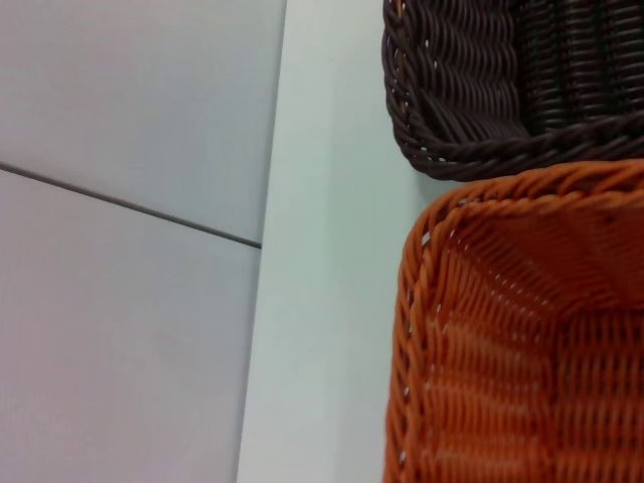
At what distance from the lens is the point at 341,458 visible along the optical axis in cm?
40.8

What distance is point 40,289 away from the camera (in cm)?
35.5

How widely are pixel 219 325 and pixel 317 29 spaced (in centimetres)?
24.4

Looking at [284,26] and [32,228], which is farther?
[284,26]

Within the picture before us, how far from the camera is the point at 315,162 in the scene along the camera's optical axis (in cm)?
46.4

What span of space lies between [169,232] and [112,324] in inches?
2.98

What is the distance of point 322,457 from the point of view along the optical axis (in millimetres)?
419

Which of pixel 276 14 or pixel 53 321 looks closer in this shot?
pixel 53 321

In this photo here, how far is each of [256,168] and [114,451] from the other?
0.775 feet

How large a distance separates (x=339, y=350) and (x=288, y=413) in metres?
0.064

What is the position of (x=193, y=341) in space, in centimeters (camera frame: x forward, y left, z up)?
(44.1, 8.7, -7.0)

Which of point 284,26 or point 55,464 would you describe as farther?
point 284,26

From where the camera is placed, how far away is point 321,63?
18.73 inches

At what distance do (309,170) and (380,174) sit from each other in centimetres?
7.3

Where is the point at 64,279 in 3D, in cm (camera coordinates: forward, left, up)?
(36.7, 14.8, -2.1)

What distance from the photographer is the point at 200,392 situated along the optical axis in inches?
17.47

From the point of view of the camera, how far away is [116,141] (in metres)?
0.403

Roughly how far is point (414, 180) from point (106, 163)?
198 millimetres

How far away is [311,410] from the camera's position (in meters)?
0.433

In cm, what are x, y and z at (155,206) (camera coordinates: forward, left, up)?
(42.2, 11.0, 2.6)

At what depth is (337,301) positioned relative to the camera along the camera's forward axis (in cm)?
43.5
